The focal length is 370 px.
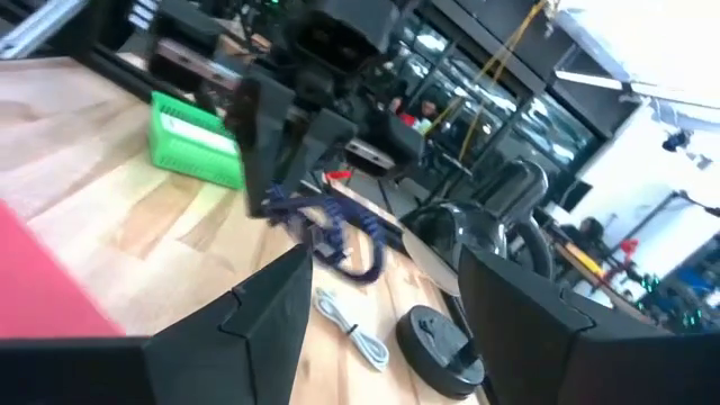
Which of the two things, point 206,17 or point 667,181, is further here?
point 667,181

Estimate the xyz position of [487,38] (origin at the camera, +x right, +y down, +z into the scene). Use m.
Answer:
(1.504, -1.858, 4.209)

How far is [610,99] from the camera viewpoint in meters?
4.451

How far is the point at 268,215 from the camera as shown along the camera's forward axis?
0.192 m

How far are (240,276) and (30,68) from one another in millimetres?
391

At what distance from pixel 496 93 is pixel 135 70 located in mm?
4468

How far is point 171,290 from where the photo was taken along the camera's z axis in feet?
1.044

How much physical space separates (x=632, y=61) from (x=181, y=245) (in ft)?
15.627

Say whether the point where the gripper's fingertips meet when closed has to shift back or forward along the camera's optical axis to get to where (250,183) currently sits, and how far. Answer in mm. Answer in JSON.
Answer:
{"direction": "forward", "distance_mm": 101}

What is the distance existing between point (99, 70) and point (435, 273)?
58.6cm

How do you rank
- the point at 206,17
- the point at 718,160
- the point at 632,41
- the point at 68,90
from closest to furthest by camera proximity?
the point at 206,17, the point at 68,90, the point at 632,41, the point at 718,160

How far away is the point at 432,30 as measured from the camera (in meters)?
4.204

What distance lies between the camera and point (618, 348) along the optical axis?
4.9cm

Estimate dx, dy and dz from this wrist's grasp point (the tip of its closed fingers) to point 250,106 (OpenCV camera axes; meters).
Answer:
(-0.075, -0.074, 0.110)

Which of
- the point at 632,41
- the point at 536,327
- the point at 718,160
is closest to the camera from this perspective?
the point at 536,327

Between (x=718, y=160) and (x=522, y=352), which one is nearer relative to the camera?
(x=522, y=352)

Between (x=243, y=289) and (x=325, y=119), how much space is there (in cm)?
16.6

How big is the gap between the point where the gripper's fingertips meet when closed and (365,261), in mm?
498

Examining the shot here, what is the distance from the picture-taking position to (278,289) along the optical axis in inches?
2.98

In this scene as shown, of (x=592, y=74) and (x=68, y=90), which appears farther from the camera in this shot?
(x=592, y=74)

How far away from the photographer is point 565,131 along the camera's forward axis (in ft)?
15.051

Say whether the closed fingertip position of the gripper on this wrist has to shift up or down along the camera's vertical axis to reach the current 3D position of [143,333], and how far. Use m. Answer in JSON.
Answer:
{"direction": "down", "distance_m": 0.082}

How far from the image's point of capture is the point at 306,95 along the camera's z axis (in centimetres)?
23.7

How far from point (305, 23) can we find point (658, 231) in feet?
14.491

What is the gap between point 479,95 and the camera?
4.431m

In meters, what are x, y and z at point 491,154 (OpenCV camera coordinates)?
(1.701, -0.573, 4.664)

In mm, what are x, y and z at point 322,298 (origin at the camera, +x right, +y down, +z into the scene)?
(-41, 114, 422)
